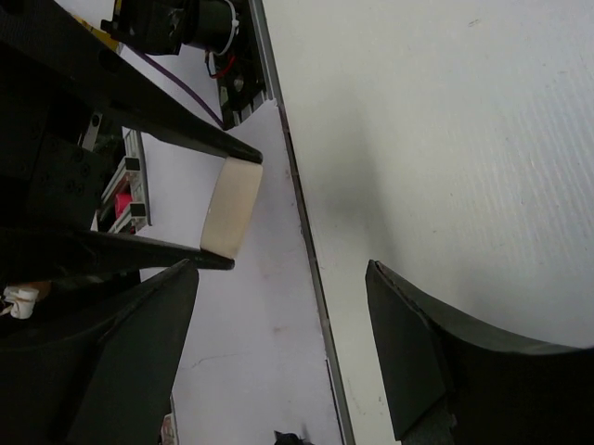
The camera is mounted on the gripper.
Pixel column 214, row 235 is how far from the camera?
About 165mm.
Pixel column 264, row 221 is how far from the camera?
About 432mm.
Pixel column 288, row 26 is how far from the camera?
About 391mm.
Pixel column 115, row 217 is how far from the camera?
About 993mm.
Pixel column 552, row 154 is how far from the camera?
About 210mm.
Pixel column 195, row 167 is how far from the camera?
About 589mm.
